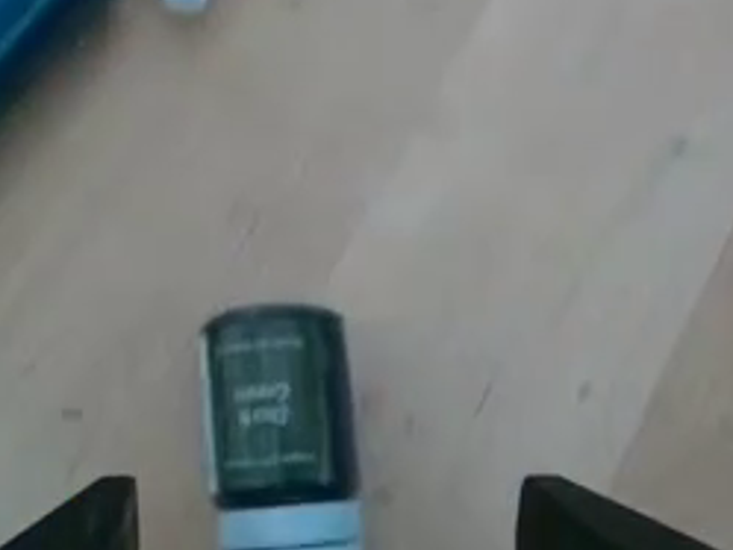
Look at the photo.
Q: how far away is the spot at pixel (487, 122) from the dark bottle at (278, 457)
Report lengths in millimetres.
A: ~63 millimetres
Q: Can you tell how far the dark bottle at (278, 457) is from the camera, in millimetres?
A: 113 millimetres.
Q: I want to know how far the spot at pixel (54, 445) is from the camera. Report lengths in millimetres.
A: Looks like 125 millimetres.
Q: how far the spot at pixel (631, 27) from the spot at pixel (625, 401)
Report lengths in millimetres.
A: Roughly 58 millimetres in a straight line.
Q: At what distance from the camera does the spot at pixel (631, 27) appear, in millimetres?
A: That's 155 millimetres.
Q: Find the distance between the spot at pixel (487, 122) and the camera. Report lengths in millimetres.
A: Depth: 147 millimetres.
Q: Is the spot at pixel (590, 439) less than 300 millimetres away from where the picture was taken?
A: yes
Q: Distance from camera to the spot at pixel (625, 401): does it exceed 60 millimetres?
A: yes
